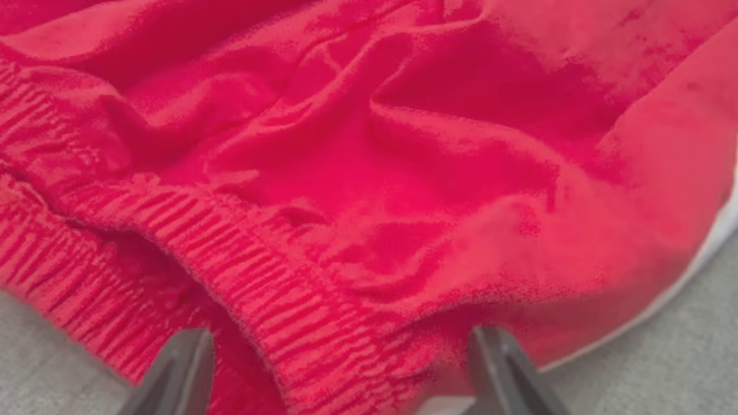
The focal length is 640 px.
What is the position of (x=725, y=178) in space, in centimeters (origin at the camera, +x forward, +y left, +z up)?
(16.4, -8.8, 0.7)

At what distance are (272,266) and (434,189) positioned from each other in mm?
63

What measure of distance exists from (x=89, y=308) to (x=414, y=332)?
64 mm

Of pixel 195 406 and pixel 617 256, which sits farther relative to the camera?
pixel 617 256

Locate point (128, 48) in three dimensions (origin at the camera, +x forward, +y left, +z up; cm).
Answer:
(17.0, 6.2, 4.1)

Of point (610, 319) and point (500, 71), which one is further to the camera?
point (500, 71)

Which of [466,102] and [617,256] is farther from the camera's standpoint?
[466,102]

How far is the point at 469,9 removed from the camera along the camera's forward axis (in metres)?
0.175

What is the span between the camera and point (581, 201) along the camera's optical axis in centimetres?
13.7

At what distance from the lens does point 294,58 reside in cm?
19.0

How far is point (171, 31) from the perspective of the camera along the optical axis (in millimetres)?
181

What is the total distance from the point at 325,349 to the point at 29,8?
0.149 meters

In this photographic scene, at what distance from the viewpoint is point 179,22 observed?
183 mm

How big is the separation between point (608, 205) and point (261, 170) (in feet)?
0.263

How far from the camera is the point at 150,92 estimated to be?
174 millimetres

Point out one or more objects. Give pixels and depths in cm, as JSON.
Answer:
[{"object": "waistband", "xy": [328, 377], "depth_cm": 9.7}]

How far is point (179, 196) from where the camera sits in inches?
4.86

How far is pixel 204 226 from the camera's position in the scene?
116 millimetres
